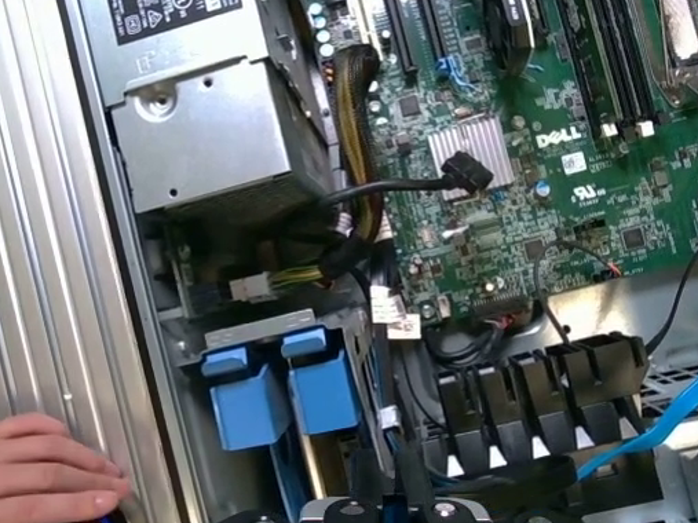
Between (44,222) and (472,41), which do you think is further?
(44,222)

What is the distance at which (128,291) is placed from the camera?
20.3cm

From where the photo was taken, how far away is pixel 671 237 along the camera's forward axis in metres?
0.328

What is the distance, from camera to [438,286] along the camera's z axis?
34.1cm

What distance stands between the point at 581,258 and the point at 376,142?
0.146 metres

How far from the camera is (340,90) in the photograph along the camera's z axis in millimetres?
263

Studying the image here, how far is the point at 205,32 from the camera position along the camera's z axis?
0.203m

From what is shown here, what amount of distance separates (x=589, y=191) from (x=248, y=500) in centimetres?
26.2

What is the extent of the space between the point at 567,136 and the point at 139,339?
0.272 metres

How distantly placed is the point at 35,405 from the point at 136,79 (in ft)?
0.984

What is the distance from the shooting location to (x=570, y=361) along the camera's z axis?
10.25 inches

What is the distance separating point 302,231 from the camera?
31.7 centimetres

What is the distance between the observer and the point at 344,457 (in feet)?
0.702

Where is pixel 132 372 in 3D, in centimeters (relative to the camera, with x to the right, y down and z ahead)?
(-15.6, 8.0, 38.8)

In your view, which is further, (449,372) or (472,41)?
(472,41)

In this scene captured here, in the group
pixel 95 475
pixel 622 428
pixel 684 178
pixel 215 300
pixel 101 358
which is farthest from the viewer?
pixel 101 358

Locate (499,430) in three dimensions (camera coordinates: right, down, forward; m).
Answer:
(0.073, 0.082, 0.262)

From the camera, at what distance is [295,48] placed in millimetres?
300

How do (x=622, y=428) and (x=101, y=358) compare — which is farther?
(x=101, y=358)

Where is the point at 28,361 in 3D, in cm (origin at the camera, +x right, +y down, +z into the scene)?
(-23.8, 7.4, 39.6)

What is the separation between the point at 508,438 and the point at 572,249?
133mm

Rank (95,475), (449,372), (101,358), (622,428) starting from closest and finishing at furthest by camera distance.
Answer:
(622,428) < (449,372) < (95,475) < (101,358)

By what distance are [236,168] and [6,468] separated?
0.904 feet
